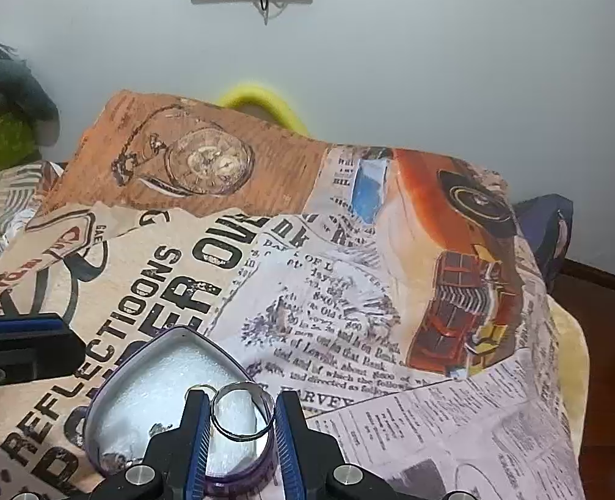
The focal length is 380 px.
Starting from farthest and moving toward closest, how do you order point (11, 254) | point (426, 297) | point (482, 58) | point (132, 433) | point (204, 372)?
1. point (482, 58)
2. point (11, 254)
3. point (426, 297)
4. point (204, 372)
5. point (132, 433)

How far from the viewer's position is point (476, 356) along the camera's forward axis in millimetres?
290

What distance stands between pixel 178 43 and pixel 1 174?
2.502ft

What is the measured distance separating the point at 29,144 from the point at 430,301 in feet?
5.834

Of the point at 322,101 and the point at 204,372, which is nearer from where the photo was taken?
the point at 204,372

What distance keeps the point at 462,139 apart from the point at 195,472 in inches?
55.77

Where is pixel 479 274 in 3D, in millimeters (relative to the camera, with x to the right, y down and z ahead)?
(206, 22, 417)

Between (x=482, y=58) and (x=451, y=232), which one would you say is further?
(x=482, y=58)

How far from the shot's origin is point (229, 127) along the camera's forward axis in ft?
2.027

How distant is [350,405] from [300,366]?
4.5 centimetres

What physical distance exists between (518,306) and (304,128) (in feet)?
3.662

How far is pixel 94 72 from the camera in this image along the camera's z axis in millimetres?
1239

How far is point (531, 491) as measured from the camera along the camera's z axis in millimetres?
167

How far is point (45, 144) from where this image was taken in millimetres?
1427

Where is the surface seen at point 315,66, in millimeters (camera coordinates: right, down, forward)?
(52, -636, 1199)

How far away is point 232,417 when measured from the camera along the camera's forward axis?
184mm

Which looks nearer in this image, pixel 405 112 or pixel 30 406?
pixel 30 406

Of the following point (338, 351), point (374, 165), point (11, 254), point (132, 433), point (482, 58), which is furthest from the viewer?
point (482, 58)

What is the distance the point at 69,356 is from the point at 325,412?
0.154 metres

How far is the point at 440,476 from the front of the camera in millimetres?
177

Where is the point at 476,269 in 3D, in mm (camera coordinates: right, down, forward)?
(211, 17, 435)

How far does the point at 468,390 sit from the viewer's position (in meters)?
0.248

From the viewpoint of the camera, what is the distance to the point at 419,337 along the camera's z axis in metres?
0.290
